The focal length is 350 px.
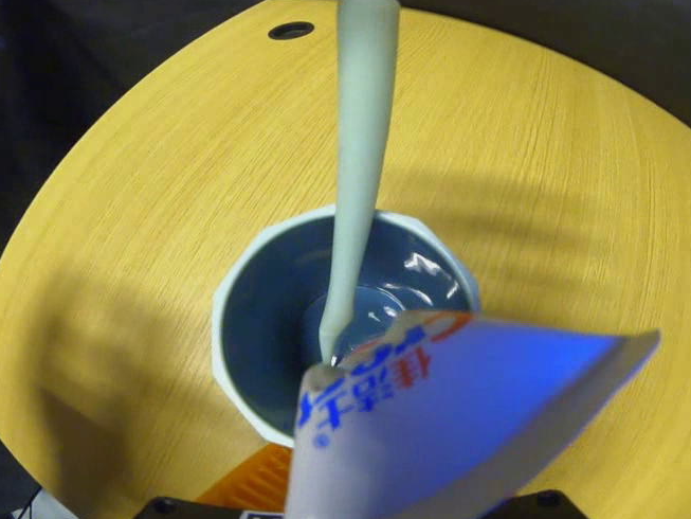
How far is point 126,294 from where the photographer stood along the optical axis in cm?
20.3

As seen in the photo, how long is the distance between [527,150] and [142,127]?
0.333 m

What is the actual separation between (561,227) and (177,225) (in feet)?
0.866

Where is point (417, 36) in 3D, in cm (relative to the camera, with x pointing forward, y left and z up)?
(26.5, -7.0, 25.7)

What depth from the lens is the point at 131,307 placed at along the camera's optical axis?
20.0 centimetres

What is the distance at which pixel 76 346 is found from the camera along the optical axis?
19.3 centimetres

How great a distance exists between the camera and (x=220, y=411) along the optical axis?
0.172 meters

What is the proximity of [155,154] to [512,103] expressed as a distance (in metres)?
0.303

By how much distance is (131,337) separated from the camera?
0.632 ft

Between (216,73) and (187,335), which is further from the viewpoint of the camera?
(216,73)

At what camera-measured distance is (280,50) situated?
268 millimetres

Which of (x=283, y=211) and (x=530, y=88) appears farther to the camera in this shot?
(x=530, y=88)

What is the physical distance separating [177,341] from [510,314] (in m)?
0.206

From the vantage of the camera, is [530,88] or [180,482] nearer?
[180,482]

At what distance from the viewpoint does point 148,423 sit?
172 mm

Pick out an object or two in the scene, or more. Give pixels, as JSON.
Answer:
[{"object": "pale green toothbrush", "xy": [356, 162]}]

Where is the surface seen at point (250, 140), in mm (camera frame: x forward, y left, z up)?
(229, 70, 100)

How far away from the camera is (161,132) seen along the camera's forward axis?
0.248 metres
